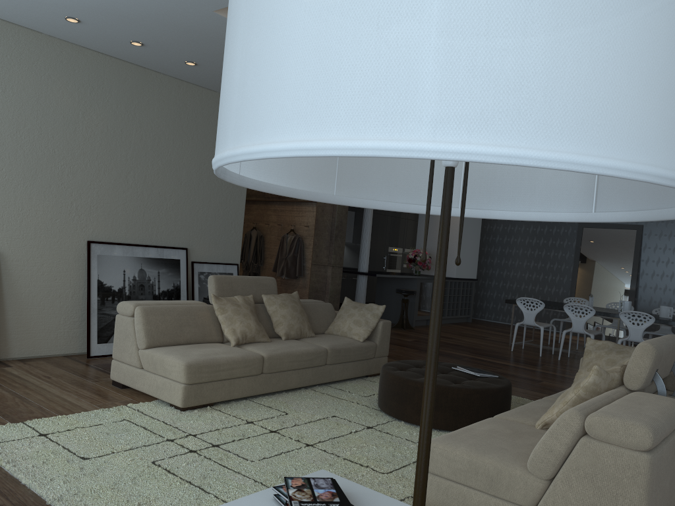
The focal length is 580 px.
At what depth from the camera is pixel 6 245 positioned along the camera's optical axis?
5233mm

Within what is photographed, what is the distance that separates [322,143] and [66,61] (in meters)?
5.80

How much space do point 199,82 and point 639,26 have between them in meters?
6.46

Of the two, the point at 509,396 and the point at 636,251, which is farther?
the point at 636,251

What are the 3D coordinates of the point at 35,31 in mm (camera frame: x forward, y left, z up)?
(5286, 2727, 2006)

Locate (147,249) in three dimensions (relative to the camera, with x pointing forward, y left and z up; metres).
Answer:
(6.29, 2.05, 0.04)

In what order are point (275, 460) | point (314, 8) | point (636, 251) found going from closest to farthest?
point (314, 8), point (275, 460), point (636, 251)

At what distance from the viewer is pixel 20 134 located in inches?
207

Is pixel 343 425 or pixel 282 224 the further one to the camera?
pixel 282 224

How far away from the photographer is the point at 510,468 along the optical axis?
2.60 m

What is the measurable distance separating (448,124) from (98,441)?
11.4 ft

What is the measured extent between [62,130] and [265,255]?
15.2 ft

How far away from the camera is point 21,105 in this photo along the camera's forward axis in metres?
5.24

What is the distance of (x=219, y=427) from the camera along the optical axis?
3.88 metres

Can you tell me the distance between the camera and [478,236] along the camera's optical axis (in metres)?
12.4

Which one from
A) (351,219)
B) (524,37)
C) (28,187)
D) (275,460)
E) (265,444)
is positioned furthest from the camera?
(351,219)

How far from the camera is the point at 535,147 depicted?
54cm

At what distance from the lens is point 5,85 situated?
5129mm

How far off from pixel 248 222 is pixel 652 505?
27.6 ft

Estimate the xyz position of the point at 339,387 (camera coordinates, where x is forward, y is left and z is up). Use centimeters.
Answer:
(534, -2, -123)

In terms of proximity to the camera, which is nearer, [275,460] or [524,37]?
[524,37]

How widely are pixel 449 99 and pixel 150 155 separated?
6169mm

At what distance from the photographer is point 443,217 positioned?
88 cm
